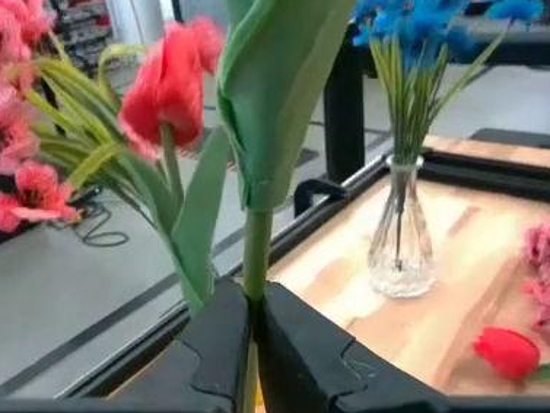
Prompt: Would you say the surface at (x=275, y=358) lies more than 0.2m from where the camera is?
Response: No

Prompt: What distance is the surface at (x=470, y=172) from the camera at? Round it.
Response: 73cm

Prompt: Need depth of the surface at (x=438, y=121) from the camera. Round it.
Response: 326cm

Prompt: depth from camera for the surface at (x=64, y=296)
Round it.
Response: 196cm

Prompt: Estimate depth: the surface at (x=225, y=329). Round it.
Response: 8cm

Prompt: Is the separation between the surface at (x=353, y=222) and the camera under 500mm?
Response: No

